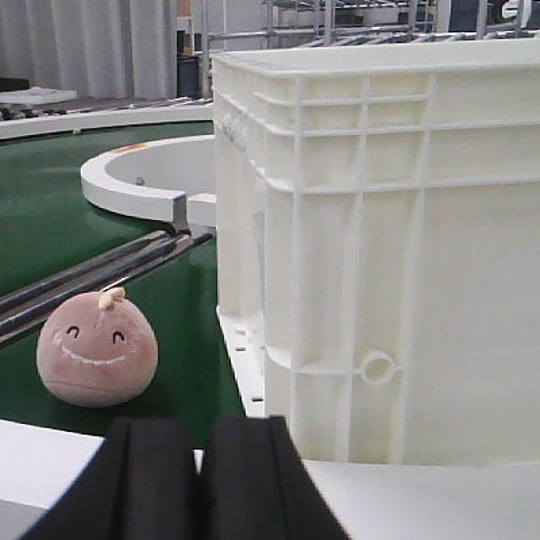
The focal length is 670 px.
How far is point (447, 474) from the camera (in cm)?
30.7
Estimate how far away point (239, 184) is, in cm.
49.6
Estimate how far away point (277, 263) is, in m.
0.318
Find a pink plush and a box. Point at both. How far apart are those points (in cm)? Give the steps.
Pink plush: at (97, 354), depth ≈ 42.1 cm
Box: at (431, 223), depth ≈ 29.6 cm
Offset across the image ≈ 17.9 cm
Depth offset = 42.1 − 29.6 = 12.5 cm
Distance = √(offset across the image² + depth offset²) = √(17.9² + 12.5²) = 21.8 cm
